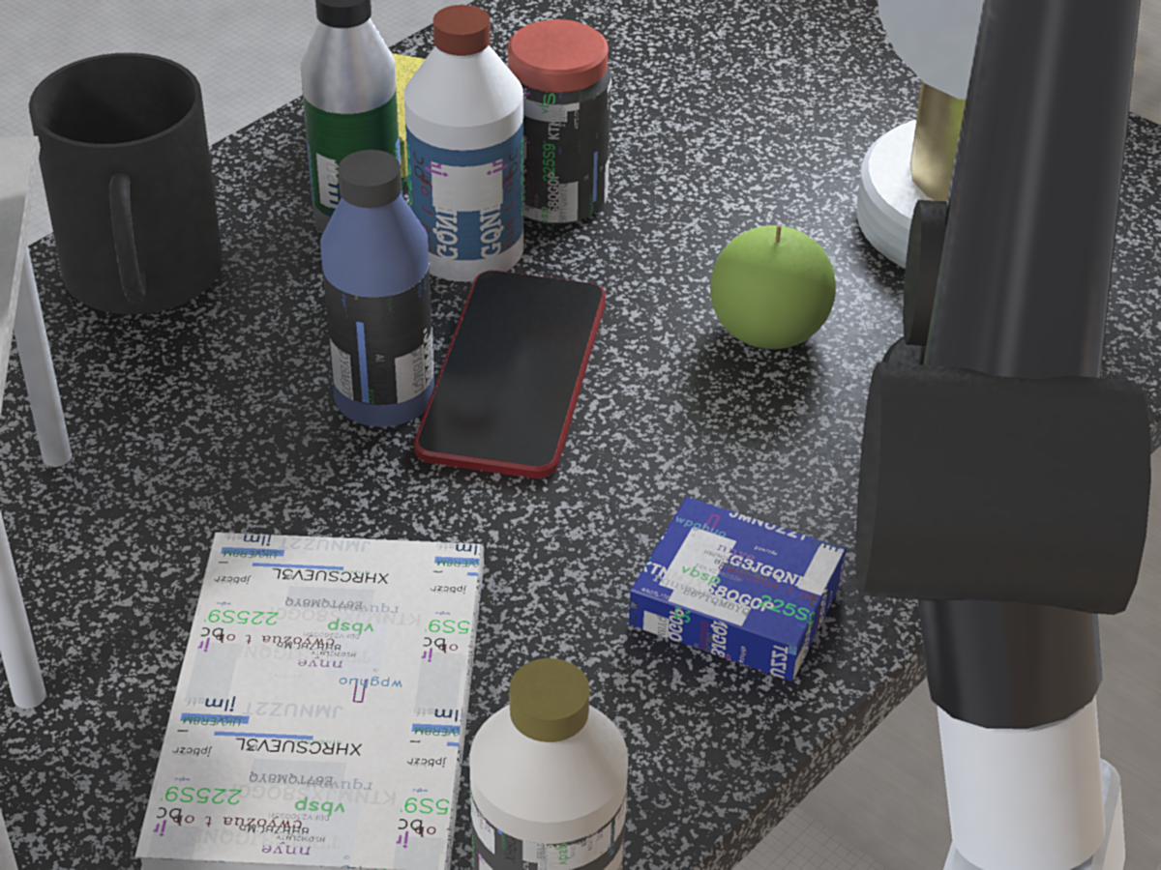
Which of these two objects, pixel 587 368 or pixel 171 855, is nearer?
pixel 171 855

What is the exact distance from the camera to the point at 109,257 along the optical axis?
110.5 cm

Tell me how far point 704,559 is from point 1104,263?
1.144 feet

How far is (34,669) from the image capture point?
914 millimetres

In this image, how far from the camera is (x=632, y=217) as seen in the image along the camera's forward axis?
1.205 meters

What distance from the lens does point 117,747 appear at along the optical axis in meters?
0.910

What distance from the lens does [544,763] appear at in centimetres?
76.6

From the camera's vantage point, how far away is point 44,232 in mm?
2612

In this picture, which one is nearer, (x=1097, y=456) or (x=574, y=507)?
(x=1097, y=456)

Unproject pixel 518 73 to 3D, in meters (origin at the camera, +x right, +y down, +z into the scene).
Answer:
(-0.035, -0.200, 1.136)

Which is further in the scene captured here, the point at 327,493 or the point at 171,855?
the point at 327,493

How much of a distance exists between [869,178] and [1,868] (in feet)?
2.067

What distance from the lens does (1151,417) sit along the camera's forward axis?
108.2cm

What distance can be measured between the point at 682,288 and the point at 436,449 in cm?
19.4

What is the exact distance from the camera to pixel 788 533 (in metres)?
0.980

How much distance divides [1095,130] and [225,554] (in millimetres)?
480

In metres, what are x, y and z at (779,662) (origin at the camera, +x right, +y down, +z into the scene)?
(0.091, 0.104, 0.939)
